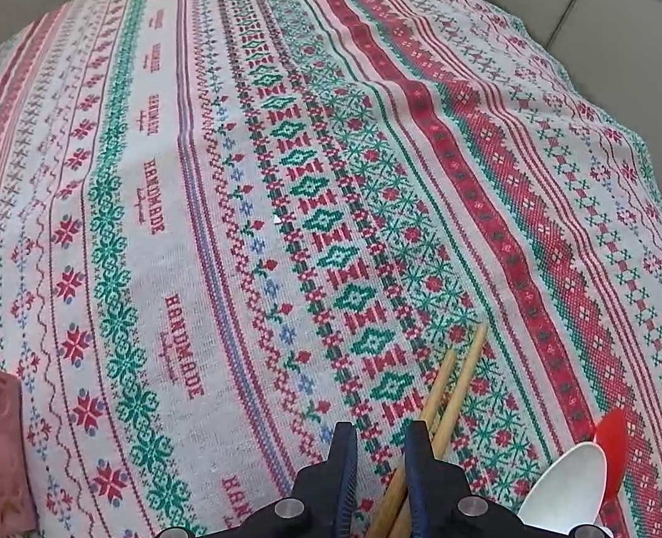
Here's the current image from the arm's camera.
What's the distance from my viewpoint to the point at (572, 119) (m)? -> about 0.199 metres
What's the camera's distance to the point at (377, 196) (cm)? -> about 16.4 centimetres
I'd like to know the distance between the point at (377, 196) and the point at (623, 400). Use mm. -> about 147 millimetres
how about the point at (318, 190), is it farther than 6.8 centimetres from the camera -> yep
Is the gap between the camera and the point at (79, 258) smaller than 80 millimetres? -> nope
